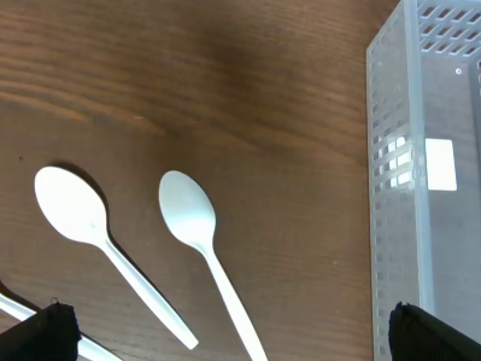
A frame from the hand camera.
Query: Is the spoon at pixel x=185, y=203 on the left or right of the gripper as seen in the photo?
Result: Left
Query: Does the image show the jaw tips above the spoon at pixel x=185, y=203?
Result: No
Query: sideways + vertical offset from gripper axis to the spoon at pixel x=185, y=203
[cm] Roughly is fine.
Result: Left 3 centimetres, then down 7 centimetres
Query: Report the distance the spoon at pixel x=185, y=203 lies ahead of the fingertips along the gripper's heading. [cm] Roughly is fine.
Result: Roughly 19 centimetres
